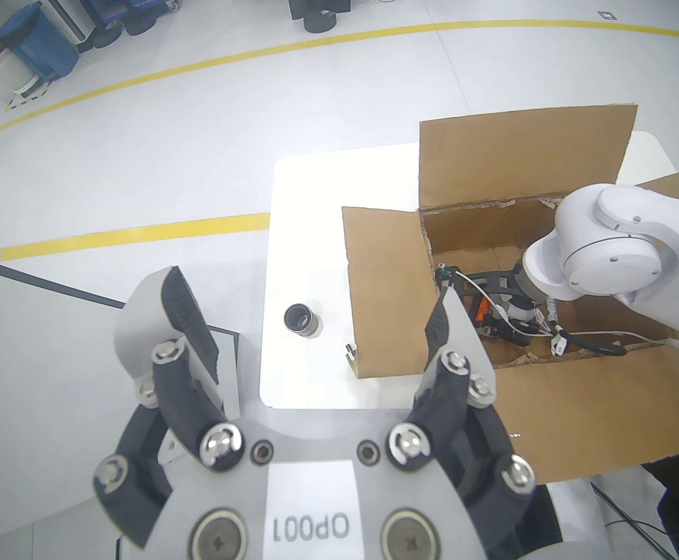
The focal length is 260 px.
(1) Estimate how far from the lens the dark cylindrical cup at column 299, row 318 is. (Unit: meters)
Solution: 0.445
(2) What's the spatial distance between the surface at column 389, row 409 and the surface at column 220, row 236, in meters?
Solution: 1.177
(3) Relative to the camera, is the surface at column 312, row 274 nearer than the surface at column 220, row 236? Answer yes or no.
Solution: Yes
(4) Hey, which is nearer the camera, the surface at column 330, row 31 or the surface at column 116, row 427?
Solution: surface at column 116, row 427
